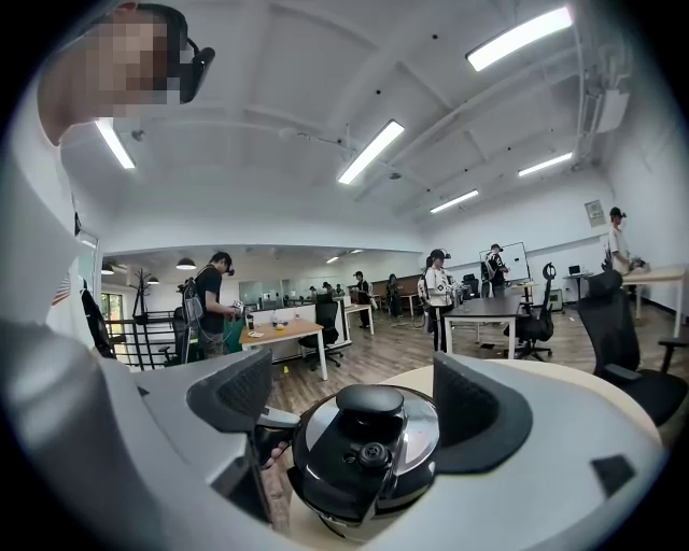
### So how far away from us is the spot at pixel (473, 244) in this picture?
~406.0 cm

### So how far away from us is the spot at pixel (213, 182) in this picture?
~235.4 cm

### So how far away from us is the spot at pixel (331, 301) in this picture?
~295.9 cm

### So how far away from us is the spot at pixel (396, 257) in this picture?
~649.2 cm

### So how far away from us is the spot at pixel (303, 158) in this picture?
~273.5 cm

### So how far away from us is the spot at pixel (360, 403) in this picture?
~19.0 cm

